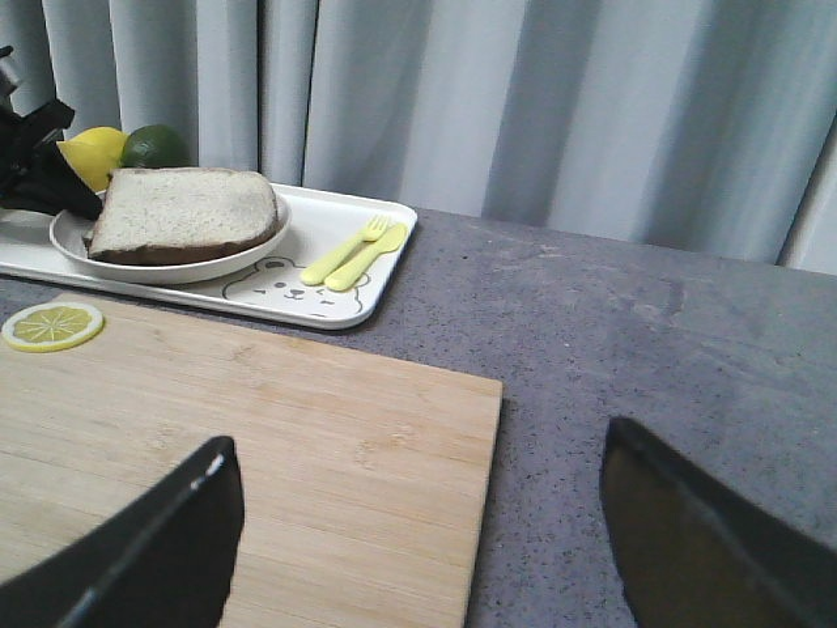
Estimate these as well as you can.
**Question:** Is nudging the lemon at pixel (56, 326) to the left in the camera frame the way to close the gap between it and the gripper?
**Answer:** No.

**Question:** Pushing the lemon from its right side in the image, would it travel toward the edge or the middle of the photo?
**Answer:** The edge.

